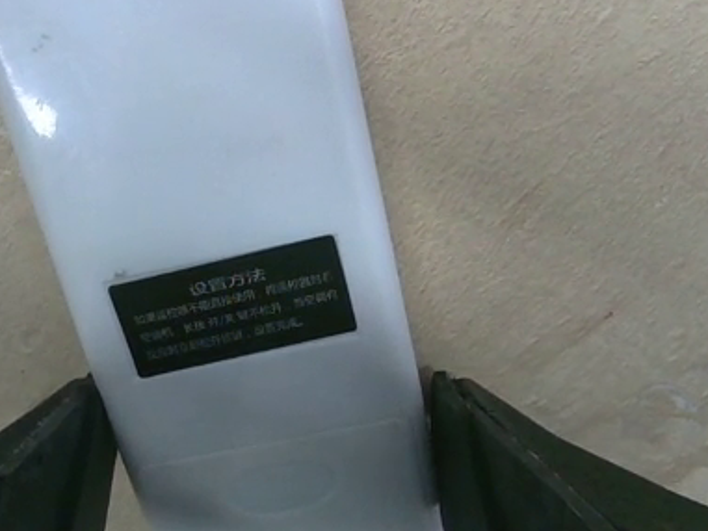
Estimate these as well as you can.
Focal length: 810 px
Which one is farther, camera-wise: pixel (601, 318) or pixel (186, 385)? I think pixel (601, 318).
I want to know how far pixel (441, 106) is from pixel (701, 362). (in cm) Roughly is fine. The distance is about 7 cm.
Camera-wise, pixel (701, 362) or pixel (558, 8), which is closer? Pretty sure it's pixel (558, 8).
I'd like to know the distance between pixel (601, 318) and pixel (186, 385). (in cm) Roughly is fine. Roughly 8 cm.
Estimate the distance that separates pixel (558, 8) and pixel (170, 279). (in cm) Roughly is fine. It's about 8 cm.
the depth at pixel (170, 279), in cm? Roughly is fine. Somewhere near 12 cm.
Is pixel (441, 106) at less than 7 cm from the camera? No.
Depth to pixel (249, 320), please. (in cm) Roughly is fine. The camera is 13 cm from pixel (249, 320).
